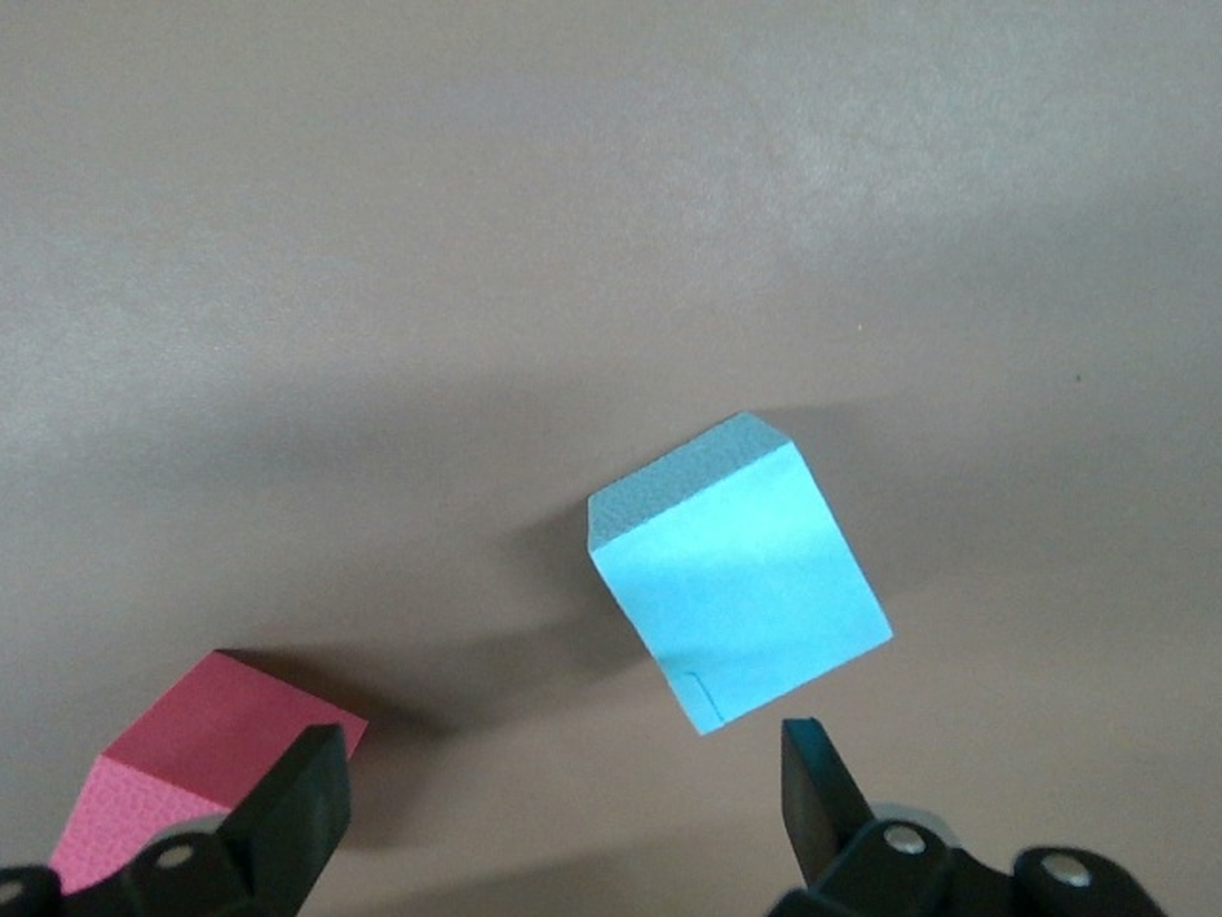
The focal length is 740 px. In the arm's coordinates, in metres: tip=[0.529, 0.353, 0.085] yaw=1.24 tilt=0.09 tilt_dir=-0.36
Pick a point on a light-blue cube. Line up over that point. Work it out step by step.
Light-blue cube: at (718, 549)
Spot straight below the gripper: (581, 585)
Gap right in the picture ≈ 0.037 m
Gap up in the picture ≈ 0.032 m
Picture right, in the arm's axes = (cos(yaw), sin(yaw)) = (cos(1.24), sin(1.24)) = (0.325, 0.946)
Picture up, in the arm's axes = (-sin(yaw), cos(yaw)) = (-0.946, 0.325)
Move = gap right × picture right + gap up × picture up = 0.037 × (0.325, 0.946) + 0.032 × (-0.946, 0.325) = (-0.018, 0.045) m
Goal = tip + move = (0.529, 0.353) + (-0.018, 0.045) = (0.511, 0.398) m
Length of the move = √((-0.018)² + 0.045²) = 0.048 m
Lined up already (within 0.02 m)? 0.048 ≥ 0.02, so no
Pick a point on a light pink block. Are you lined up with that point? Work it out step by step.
Light pink block: at (201, 746)
Spot straight below the gripper: (581, 585)
Gap right in the picture ≈ -0.111 m
Gap up in the picture ≈ -0.034 m
Picture right, in the arm's axes = (cos(yaw), sin(yaw)) = (cos(1.24), sin(1.24)) = (0.325, 0.946)
Picture up, in the arm's axes = (-sin(yaw), cos(yaw)) = (-0.946, 0.325)
Move = gap right × picture right + gap up × picture up = -0.111 × (0.325, 0.946) + (-0.034) × (-0.946, 0.325) = (-0.004, -0.116) m
Goal = tip + move = (0.529, 0.353) + (-0.004, -0.116) = (0.525, 0.237) m
Length of the move = √((-0.004)² + (-0.116)²) = 0.116 m
Lined up (within 0.02 m)? 0.116 ≥ 0.02, so no
